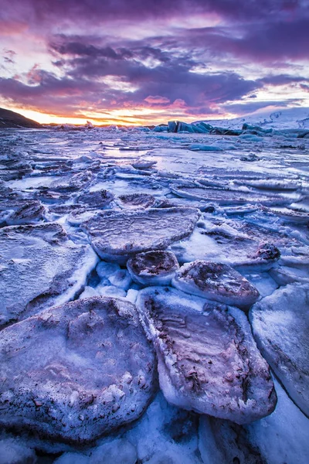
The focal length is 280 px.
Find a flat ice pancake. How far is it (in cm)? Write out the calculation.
Pixel: (206, 356)
Edge pixels: (144, 290), (262, 417)
Size in pixels = sqrt((262 - 144)^2 + (417 - 290)^2) = 173 px
Real size: about 62.0 cm
Depth = focal length * real size / size in pixels = 280 * 62.0 / 173 = 100.3 cm
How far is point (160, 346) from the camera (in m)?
0.997
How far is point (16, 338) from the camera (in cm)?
100.7
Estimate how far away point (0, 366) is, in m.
0.913
